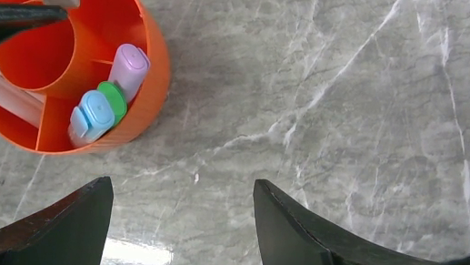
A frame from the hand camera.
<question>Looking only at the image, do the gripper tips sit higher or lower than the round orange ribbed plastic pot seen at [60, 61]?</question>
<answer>Lower.</answer>
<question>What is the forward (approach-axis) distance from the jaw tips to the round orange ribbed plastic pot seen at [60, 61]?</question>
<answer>16.6 centimeters.</answer>
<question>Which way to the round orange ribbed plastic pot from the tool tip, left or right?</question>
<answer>Left.</answer>
